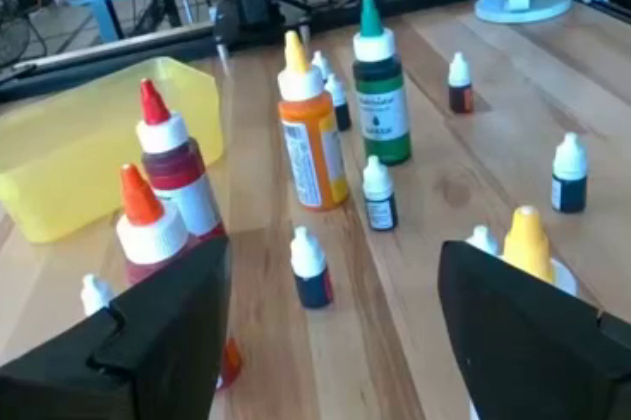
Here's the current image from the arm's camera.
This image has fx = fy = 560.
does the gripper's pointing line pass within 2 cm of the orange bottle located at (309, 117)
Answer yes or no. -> no
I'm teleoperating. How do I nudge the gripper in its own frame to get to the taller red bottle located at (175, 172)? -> left: 7.7 cm, down: 4.9 cm, forward: 19.2 cm
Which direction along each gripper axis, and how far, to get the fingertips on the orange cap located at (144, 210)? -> left: 7.3 cm, down: 3.8 cm, forward: 11.6 cm
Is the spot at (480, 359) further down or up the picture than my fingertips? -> down
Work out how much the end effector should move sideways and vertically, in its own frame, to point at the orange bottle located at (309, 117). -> left: 0.2 cm, down: 3.1 cm
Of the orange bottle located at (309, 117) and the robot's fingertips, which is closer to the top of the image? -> the orange bottle located at (309, 117)
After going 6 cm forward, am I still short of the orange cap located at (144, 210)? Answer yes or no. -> yes
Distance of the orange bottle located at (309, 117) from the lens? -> approx. 34.8 cm
